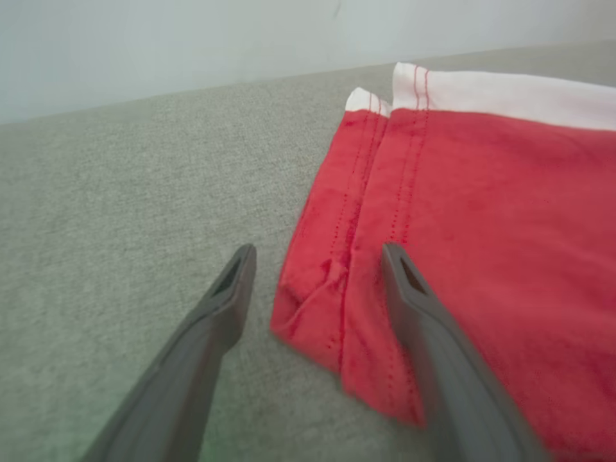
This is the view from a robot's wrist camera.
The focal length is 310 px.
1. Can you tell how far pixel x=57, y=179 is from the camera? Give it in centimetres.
14.8 cm
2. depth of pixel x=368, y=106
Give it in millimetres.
190 mm
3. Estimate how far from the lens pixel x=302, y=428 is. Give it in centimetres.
8.2 cm
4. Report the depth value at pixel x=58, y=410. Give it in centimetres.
8.2 cm
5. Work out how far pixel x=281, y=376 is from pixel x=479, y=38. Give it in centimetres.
53.5 cm
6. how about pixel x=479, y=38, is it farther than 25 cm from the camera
yes
